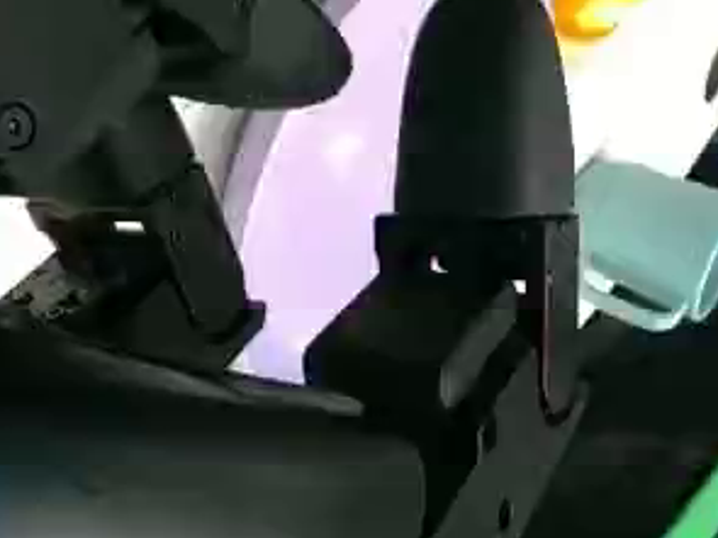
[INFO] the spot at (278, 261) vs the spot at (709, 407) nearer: the spot at (278, 261)
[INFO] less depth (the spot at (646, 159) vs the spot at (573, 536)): the spot at (646, 159)
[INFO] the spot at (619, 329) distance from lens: 110.0 cm
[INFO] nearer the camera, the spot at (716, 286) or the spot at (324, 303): the spot at (324, 303)
